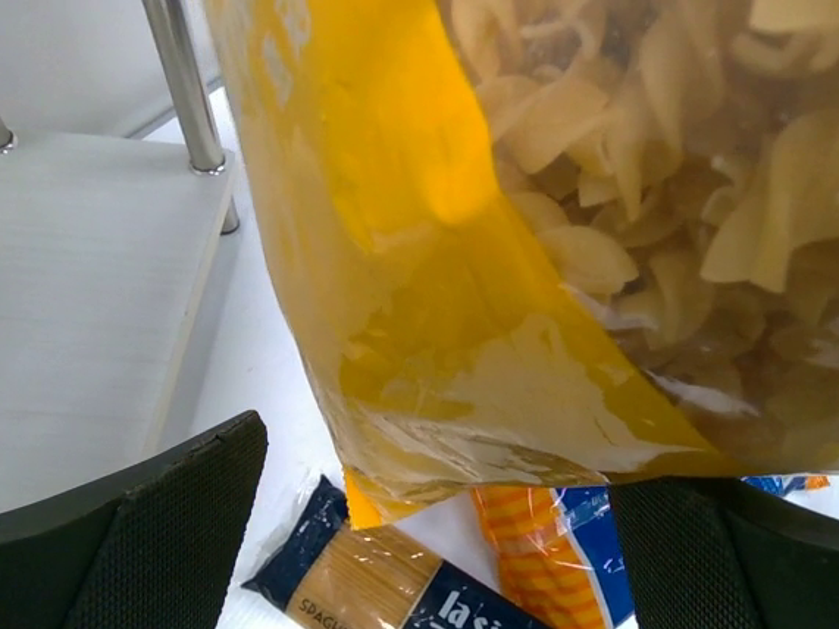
To be centred horizontally in the shot, must the silver leg at pixel (x=169, y=25) move to the right or to the left?
right
Assess: does a 400 mm forward motion of the gripper take the fingertips past the silver leg at pixel (x=169, y=25)?
yes
